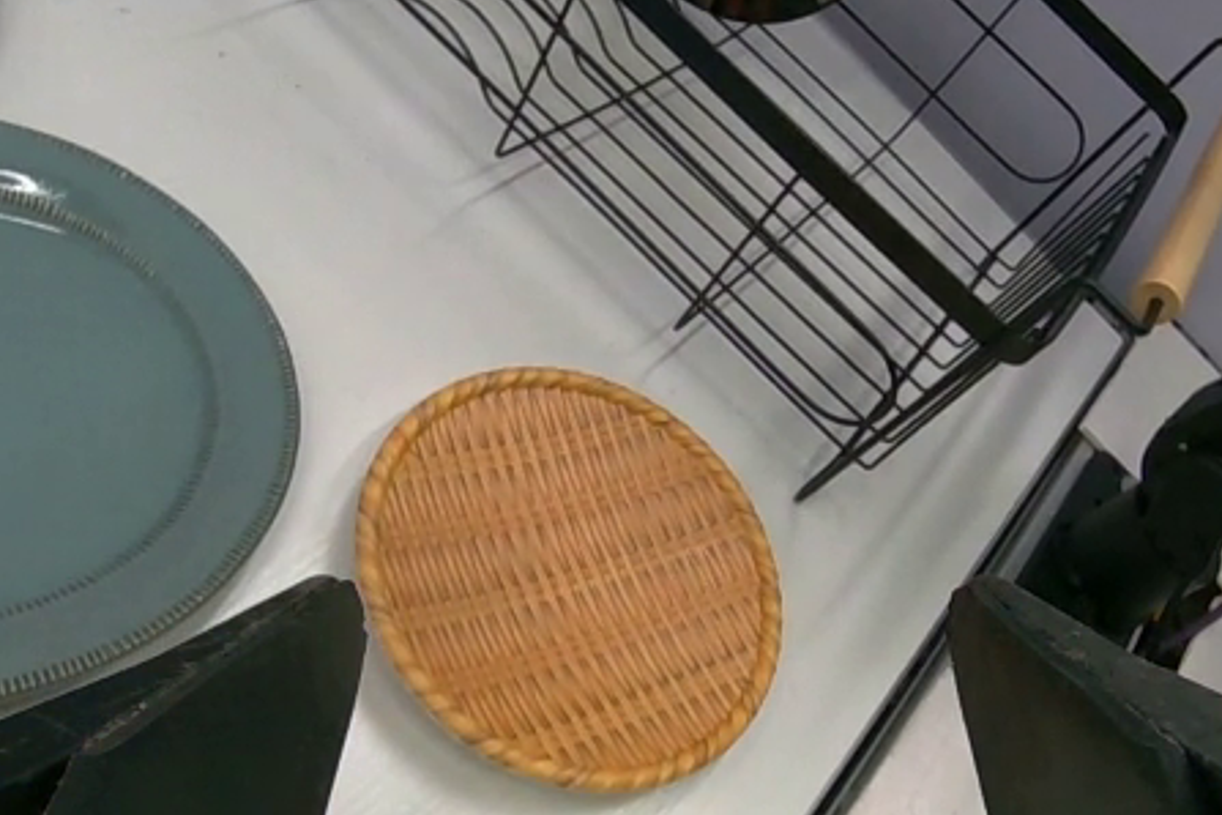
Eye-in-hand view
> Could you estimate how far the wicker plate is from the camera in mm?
424 mm
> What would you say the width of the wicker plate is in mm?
176 mm
